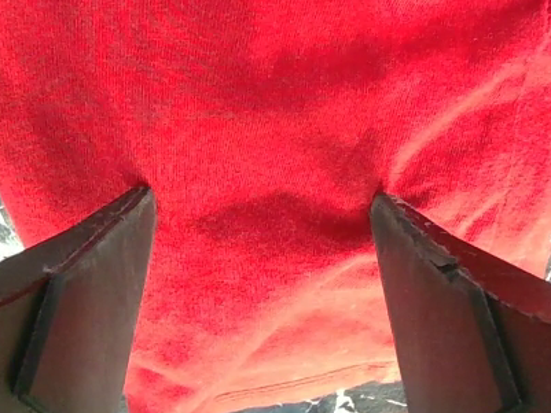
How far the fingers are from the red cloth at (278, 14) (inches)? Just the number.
2.1
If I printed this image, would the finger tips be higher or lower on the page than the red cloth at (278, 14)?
lower
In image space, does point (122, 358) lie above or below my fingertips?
below
